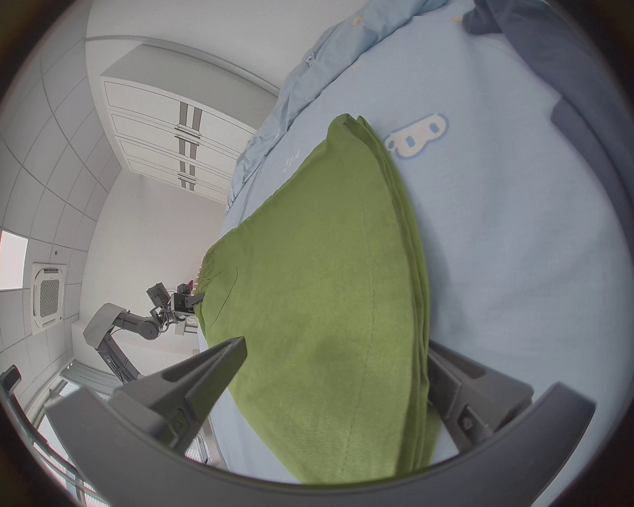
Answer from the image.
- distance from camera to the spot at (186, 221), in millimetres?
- About 2236 millimetres
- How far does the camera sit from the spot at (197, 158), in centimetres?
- About 133.4 centimetres
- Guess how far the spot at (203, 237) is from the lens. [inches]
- About 98.0 inches
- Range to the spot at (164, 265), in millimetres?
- About 2384 millimetres
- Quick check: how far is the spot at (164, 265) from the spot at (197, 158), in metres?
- About 2.139 metres
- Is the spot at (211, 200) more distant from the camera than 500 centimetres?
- No
